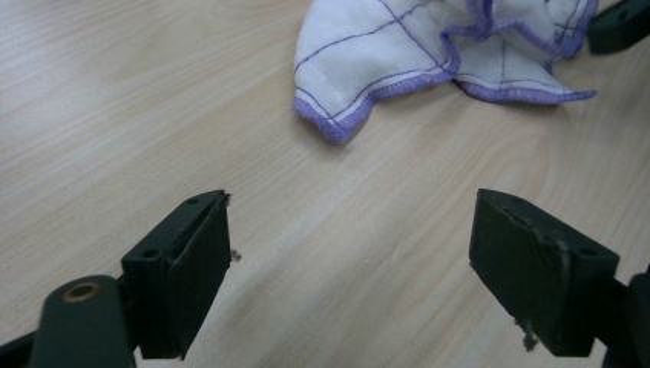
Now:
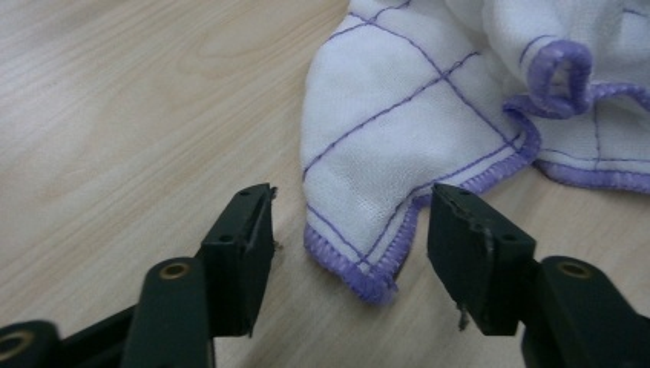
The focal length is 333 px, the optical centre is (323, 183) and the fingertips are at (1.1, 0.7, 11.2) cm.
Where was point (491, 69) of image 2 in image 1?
[431, 13]
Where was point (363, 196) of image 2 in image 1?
[334, 86]
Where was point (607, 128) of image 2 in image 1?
[510, 60]
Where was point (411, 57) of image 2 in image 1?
[376, 7]
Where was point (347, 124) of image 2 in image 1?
[328, 41]
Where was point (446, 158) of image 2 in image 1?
[391, 63]
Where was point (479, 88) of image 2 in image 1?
[421, 28]
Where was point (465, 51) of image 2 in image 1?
[413, 3]
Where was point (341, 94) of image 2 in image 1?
[326, 25]
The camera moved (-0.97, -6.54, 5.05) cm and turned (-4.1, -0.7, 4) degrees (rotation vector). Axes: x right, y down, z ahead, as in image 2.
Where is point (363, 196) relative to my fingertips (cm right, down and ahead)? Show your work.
Match in image 1: (334, 86)
Lens distortion: small
With the camera's turn undone = (334, 86) rotated by (4.1, 0.7, -4) degrees = (331, 59)
Disparity in y = 59 - 196 = -137 px
Pixels from centre = 59 - 183 = -124 px
Depth = (focal length * move down - pixels from centre * move ahead) / disparity = (333 * (-6.54) - (-124) * 5.05) / (-137) = (-2177.82 - (-626.2)) / (-137) = -1551.62 / (-137) = 11.3 cm
Right of the camera = (x - centre x) * depth / focal length = (363 - 323) * 11.3 / 333 = 1.4 cm
Down from the camera = (y - centre y) * depth / focal length = (196 - 183) * 11.3 / 333 = 0.4 cm
Offset = (right, down, depth) - fingertips = (1.4, 0.4, 11.3) - (1.1, 0.7, 11.2) = (0.3, -0.3, 0.1) cm
Is that point where the fingertips would close? yes
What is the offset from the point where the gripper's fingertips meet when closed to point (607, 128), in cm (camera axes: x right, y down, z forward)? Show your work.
Match in image 1: (510, 60)
Lens distortion: small
With the camera's turn undone = (510, 60) rotated by (4.1, 0.7, -4) degrees = (511, 18)
Disparity in y = 18 - 128 = -110 px
Pixels from centre = 18 - 183 = -165 px
Depth = (focal length * move down - pixels from centre * move ahead) / disparity = (333 * (-6.54) - (-165) * 5.05) / (-110) = (-2177.82 - (-833.25)) / (-110) = -1344.57 / (-110) = 12.2 cm
Right of the camera = (x - centre x) * depth / focal length = (607 - 323) * 12.2 / 333 = 10.4 cm
Down from the camera = (y - centre y) * depth / focal length = (128 - 183) * 12.2 / 333 = -2.0 cm
Offset = (right, down, depth) - fingertips = (10.4, -2.0, 12.2) - (1.1, 0.7, 11.2) = (9.3, -2.7, 1.0) cm
Is that point where the fingertips would close? no
